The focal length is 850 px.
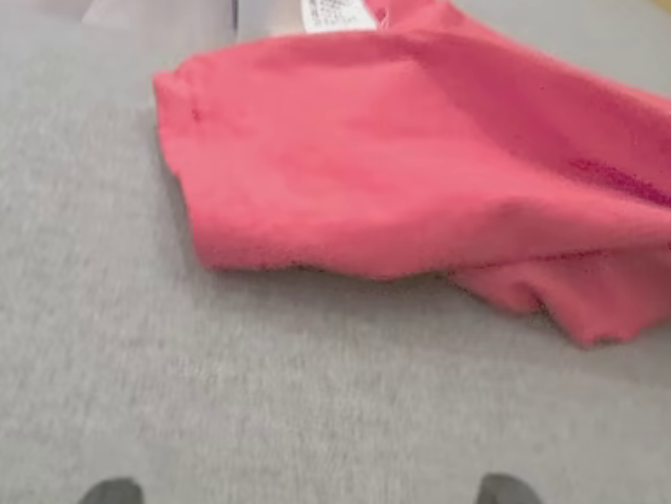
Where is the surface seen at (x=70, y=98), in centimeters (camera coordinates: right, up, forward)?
(-8.9, 5.0, 30.1)

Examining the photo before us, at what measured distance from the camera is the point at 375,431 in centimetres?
19.4

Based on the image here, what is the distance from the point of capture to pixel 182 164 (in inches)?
9.84

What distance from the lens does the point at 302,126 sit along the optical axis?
0.269 metres

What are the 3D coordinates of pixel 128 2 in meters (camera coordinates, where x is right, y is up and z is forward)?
(-0.398, 0.467, 1.753)

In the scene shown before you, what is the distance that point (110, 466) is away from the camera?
0.535 feet

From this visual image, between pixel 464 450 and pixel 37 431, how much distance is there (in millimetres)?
96

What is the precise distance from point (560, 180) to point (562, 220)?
4.0cm

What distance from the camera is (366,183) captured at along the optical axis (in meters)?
0.242

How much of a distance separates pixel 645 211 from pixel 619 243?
0.011 m

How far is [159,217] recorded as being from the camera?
24.6 cm

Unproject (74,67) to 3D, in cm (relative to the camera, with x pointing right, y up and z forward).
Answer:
(-9.6, 6.6, 33.0)

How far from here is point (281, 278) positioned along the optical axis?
0.235 metres

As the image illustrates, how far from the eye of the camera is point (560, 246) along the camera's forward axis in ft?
0.797

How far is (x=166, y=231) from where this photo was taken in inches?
9.44
